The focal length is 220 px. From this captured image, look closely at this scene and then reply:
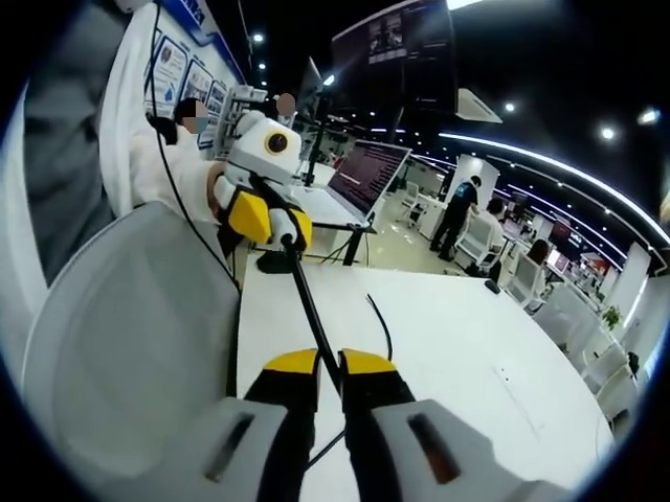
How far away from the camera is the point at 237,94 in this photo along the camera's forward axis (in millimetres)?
3144

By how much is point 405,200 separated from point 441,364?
4475mm

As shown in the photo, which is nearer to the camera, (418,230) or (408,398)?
(408,398)

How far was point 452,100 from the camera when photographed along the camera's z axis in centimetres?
34.4

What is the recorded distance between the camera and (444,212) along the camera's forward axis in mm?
3574

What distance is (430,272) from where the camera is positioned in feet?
8.870

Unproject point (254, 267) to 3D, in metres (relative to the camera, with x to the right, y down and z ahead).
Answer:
(-0.204, 0.037, 0.540)

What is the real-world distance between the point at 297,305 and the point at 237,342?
15.6cm

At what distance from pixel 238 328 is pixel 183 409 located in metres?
0.228

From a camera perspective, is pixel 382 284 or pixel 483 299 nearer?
pixel 382 284

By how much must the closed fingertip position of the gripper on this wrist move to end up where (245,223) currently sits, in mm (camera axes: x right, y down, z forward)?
(-77, -86, 43)

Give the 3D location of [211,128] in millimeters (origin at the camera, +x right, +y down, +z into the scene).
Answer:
(-2118, -2154, 2939)

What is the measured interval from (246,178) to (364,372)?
200 mm

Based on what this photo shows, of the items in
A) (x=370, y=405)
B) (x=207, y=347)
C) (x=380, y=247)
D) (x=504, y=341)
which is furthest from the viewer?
(x=380, y=247)

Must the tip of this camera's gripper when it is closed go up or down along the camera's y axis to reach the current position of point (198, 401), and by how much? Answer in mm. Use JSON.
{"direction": "down", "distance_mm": 119}

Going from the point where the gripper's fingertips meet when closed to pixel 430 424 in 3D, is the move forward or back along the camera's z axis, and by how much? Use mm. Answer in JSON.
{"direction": "back", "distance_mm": 80}

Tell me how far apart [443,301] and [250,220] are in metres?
0.663

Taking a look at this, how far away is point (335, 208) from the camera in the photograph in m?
0.670

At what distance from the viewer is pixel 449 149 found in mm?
4847

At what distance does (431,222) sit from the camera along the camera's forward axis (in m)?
3.913

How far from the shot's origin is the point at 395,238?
3490 mm

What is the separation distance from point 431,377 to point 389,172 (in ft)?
1.697

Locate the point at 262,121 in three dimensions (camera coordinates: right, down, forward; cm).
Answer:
(-8.0, -14.4, 20.3)

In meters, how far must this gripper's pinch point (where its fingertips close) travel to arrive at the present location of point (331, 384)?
0.239

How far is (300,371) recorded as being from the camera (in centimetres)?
8.3

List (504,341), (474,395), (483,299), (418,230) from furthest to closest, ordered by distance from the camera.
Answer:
(418,230) → (483,299) → (504,341) → (474,395)

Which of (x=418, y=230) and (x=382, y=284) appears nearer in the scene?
(x=382, y=284)
